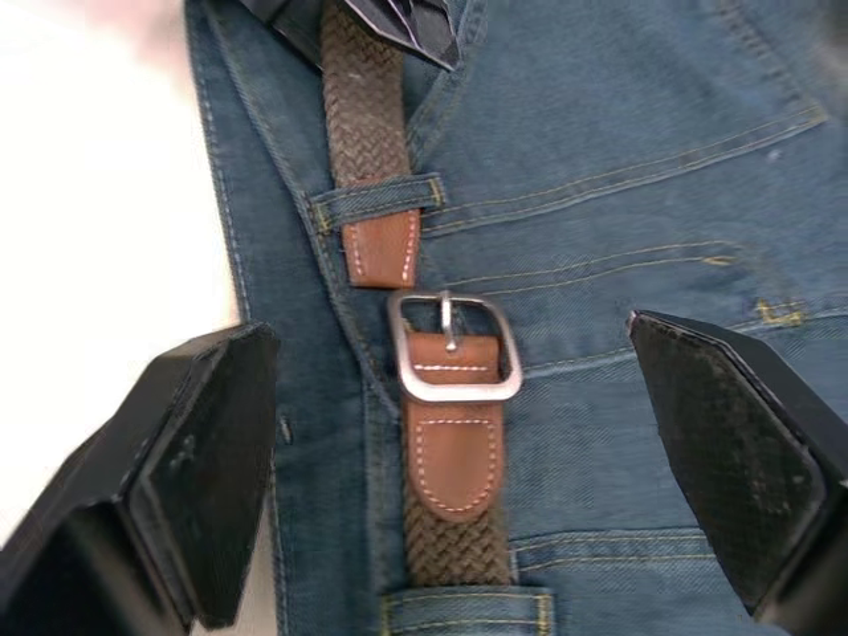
Tell me how wide the silver buckle located at (x=425, y=391) is. In centimetres, please. -> Around 3.7 cm
Roughly how far is the strap located at (x=363, y=69) from the silver buckle located at (x=425, y=391) in the actual scene in centimetres? -> Around 11.8 cm
Tell me the distance from the viewpoint to the silver buckle located at (x=425, y=391). In centimetres, please. -> Around 14.2 cm
